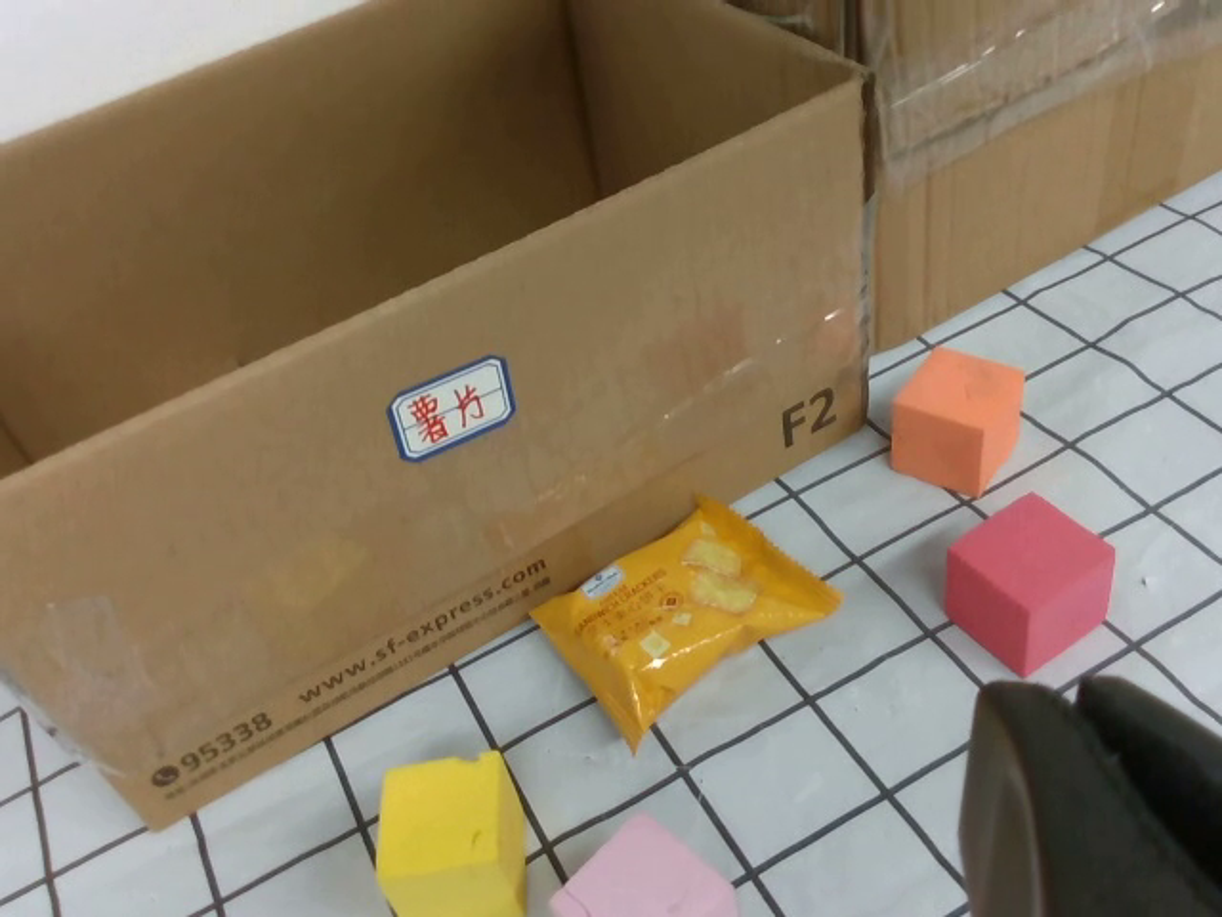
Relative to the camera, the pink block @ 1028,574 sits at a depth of 0.35 meters.
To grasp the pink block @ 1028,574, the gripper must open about 0.05 meters.
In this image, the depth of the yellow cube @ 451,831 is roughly 0.32 meters.
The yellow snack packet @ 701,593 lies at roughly 0.38 meters from the camera.
